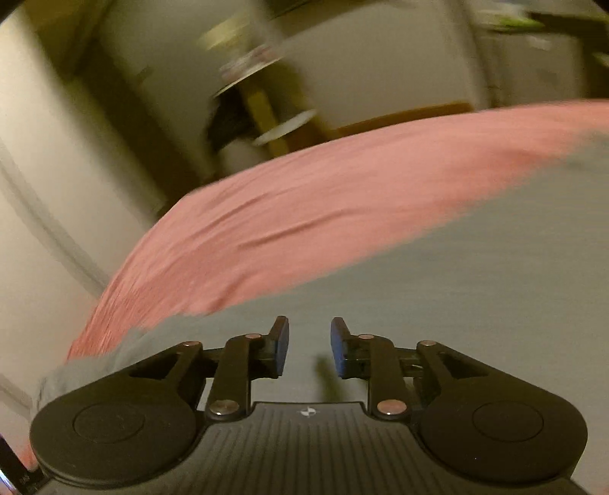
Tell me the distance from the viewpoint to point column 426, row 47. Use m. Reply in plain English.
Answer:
From where the picture was taken, point column 426, row 47 is about 1.168 metres away.
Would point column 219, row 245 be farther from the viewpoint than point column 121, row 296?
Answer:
no
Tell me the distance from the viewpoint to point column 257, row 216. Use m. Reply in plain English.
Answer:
The depth of point column 257, row 216 is 0.398 metres.
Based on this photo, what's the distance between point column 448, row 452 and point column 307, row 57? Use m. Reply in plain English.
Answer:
The distance from point column 448, row 452 to point column 307, row 57 is 1.927 metres.
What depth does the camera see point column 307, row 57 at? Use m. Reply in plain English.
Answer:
The range from the camera to point column 307, row 57 is 1.458 metres.
